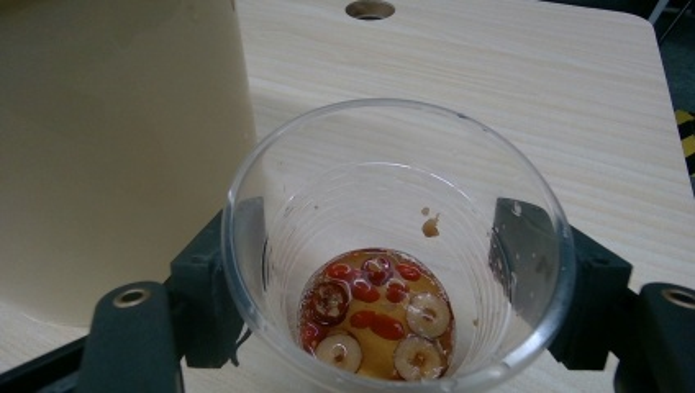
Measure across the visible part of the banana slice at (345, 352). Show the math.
Physical size ≈ 1.1 cm
Edge pixels: (322, 342), (361, 359)
Size in the image = √((361 − 322)² + (359 − 342)²) = 43 px
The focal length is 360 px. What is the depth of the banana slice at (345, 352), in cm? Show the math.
Distance from the camera = focal length × physical size ÷ size in the image = 360 × 1.1 ÷ 43 = 9.2 cm
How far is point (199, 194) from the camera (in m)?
0.135
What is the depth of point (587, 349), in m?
0.069
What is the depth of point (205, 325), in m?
0.069
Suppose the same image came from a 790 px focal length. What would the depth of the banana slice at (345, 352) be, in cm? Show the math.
Distance from the camera = focal length × physical size ÷ size in the image = 790 × 1.1 ÷ 43 = 20.2 cm
